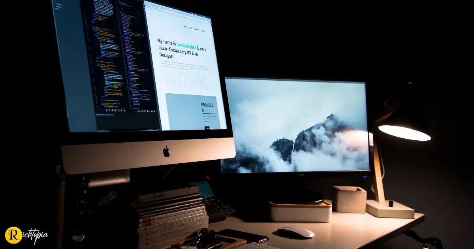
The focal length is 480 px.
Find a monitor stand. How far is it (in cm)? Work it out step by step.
Position in the image: (109, 178)
Opposite edges: (88, 181), (129, 175)
Apparent size = sqrt((129 - 88)**2 + (181 - 175)**2) = 41 px
Physical size ~ 16.0 cm
Distance = focal length * physical size / apparent size = 480 * 16.0 / 41 = 187.3 cm
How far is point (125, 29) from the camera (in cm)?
194.4
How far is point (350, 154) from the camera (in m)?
2.787
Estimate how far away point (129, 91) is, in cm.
190.1
